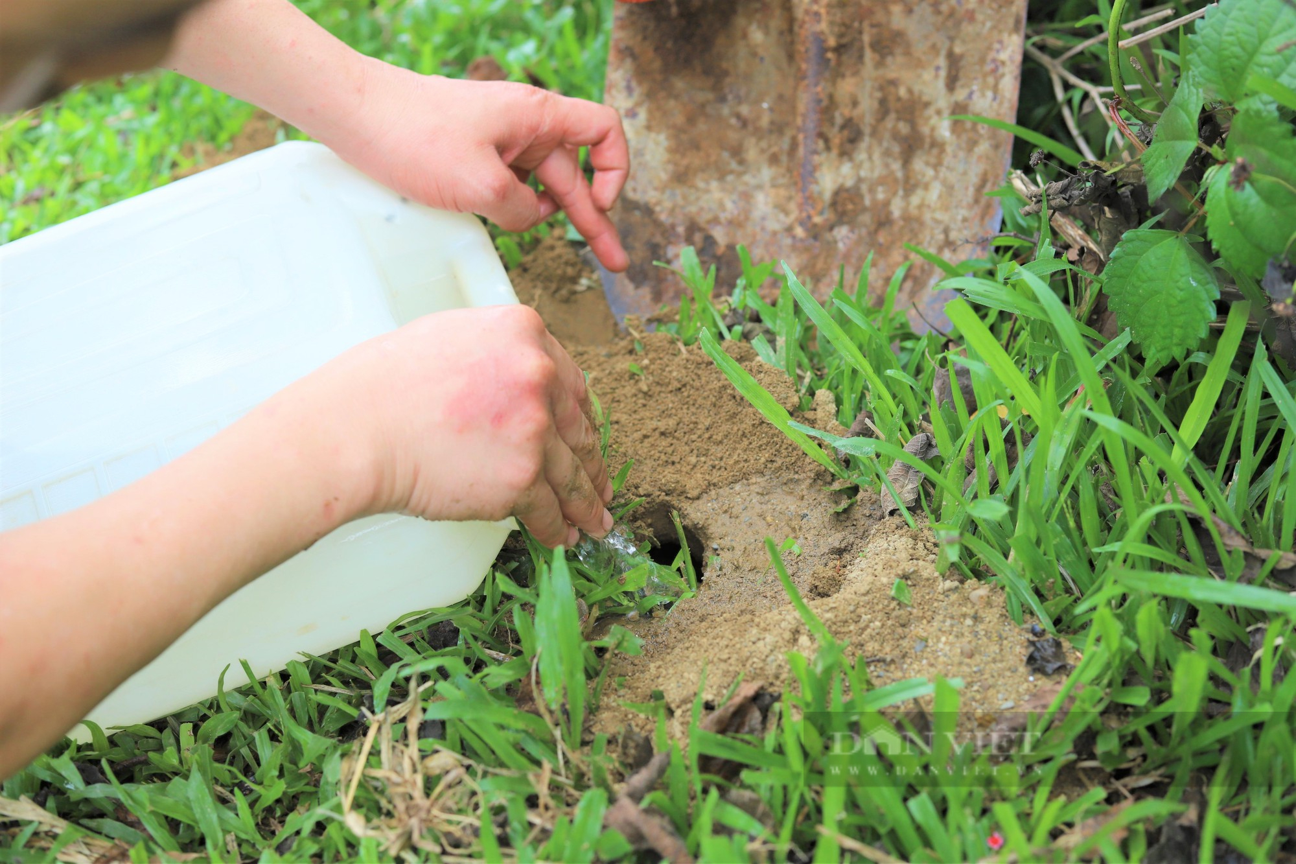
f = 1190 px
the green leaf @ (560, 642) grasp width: 2cm
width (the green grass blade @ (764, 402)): 1cm
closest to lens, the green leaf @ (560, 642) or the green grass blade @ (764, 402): the green leaf
